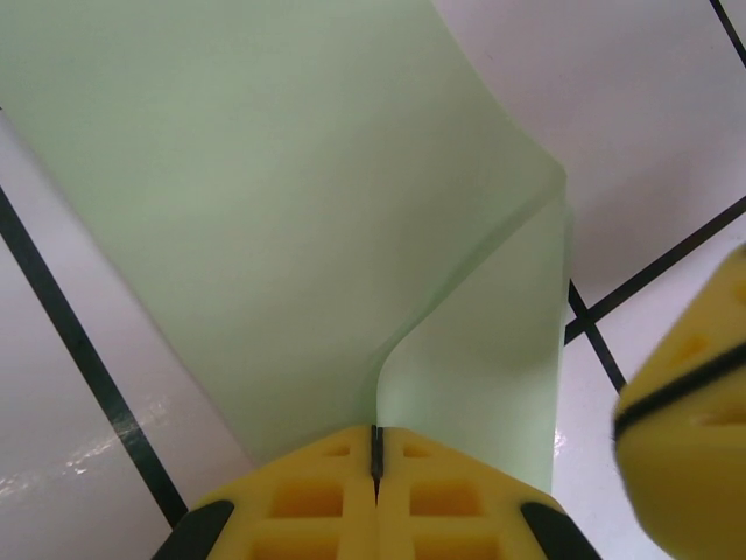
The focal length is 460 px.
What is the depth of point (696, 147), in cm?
13.4
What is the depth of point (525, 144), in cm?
11.7
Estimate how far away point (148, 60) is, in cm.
9.4
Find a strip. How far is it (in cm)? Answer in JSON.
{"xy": [25, 251], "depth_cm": 8.4}
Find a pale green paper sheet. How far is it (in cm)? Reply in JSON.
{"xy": [301, 177], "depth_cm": 10.0}
